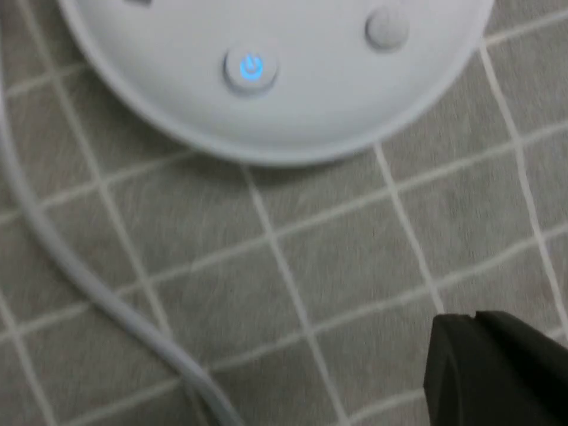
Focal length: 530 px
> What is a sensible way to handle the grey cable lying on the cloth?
Move it gently, without yanking it
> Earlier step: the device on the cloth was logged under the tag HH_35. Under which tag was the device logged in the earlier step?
The device was logged under the tag HH_35.
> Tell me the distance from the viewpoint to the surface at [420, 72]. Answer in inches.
approx. 6.8 inches
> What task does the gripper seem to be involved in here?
It seems to be working near a pale rounded device, perhaps to press one of its buttons.
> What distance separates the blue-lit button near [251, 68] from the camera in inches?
approx. 6.4 inches
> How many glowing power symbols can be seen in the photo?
Just one
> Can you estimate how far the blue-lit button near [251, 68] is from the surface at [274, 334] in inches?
approx. 3.8 inches
